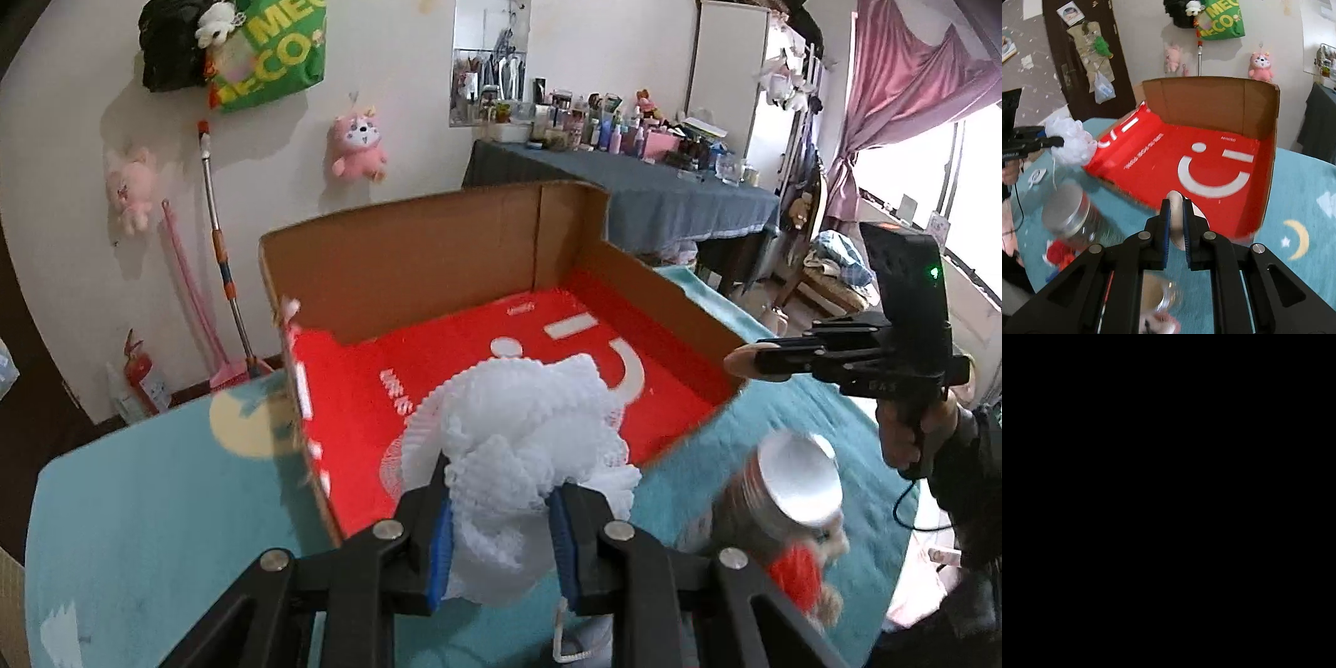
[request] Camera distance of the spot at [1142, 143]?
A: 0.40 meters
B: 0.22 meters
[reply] A
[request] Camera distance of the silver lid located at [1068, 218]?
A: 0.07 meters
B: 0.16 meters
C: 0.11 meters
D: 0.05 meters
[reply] C
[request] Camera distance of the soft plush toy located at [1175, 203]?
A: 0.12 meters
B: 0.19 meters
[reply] A
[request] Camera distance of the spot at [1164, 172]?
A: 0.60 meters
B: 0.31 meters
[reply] B
